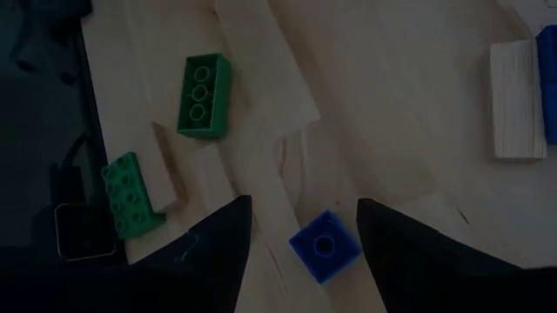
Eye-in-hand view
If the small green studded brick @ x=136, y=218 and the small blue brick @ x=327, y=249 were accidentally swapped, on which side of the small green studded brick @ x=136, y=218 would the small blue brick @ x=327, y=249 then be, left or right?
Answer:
left
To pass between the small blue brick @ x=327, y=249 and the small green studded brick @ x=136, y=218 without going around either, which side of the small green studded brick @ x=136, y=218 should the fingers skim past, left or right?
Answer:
right
